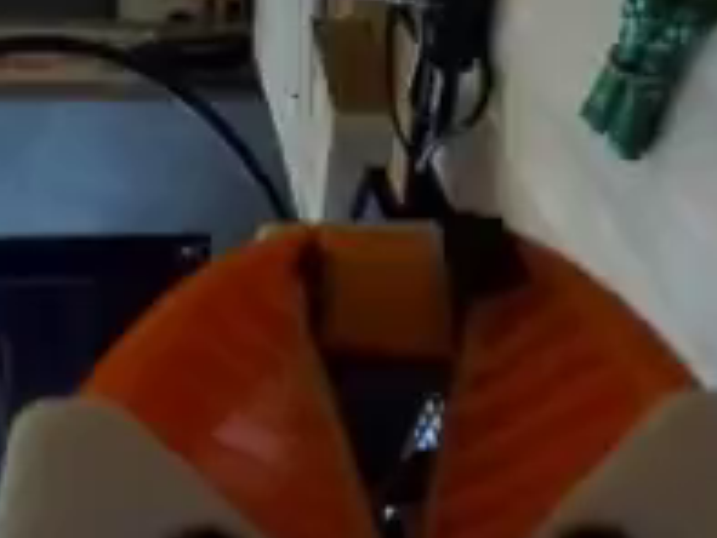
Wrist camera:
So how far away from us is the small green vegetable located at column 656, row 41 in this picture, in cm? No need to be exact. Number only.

51

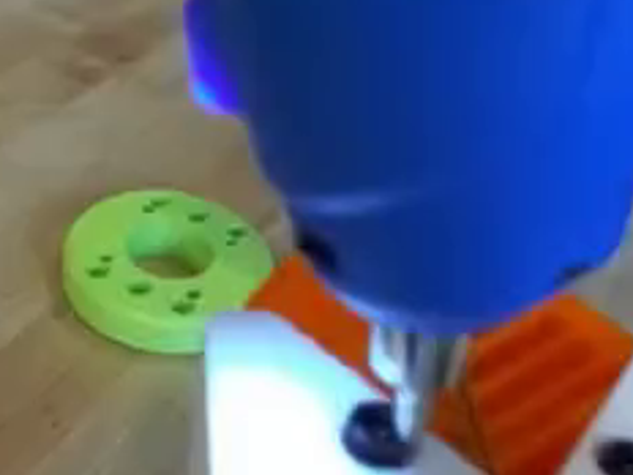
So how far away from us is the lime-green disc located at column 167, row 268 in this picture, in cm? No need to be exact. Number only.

43

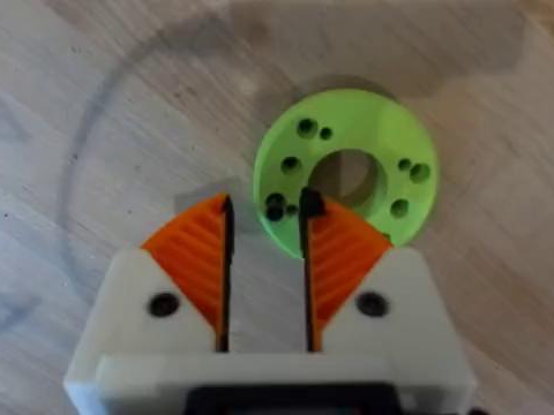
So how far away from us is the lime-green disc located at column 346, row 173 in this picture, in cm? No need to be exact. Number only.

22

